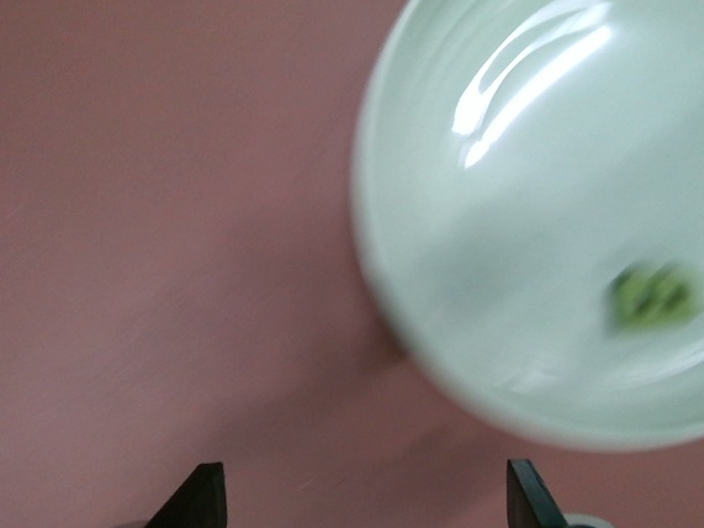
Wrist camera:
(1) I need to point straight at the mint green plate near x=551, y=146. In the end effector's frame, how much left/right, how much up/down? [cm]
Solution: Move 7.0 centimeters right and 11.4 centimeters up.
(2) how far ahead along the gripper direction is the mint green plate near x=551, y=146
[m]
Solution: Still 0.030 meters.
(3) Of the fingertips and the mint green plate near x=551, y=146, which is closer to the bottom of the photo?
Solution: The fingertips are closer to the bottom edge than the mint green plate near x=551, y=146.
